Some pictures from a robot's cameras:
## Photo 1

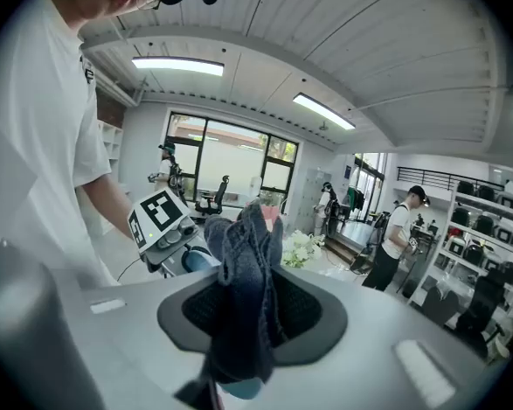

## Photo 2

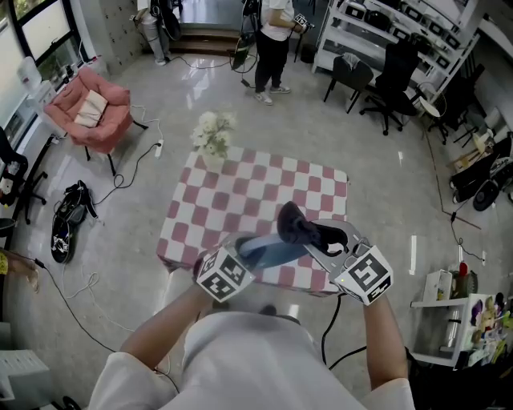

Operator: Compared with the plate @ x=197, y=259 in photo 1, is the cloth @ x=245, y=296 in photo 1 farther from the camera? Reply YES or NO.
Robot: NO.
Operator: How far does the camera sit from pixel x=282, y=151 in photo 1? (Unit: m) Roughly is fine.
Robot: Roughly 3.6 m.
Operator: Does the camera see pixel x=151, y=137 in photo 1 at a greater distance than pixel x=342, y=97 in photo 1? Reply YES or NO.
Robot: YES.
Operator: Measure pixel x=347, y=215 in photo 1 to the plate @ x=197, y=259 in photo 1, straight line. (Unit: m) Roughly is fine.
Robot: Roughly 5.2 m.
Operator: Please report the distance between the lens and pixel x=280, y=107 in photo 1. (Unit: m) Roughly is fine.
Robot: Roughly 2.5 m.
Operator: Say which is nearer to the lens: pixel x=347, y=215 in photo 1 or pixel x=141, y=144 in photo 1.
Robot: Pixel x=141, y=144 in photo 1.
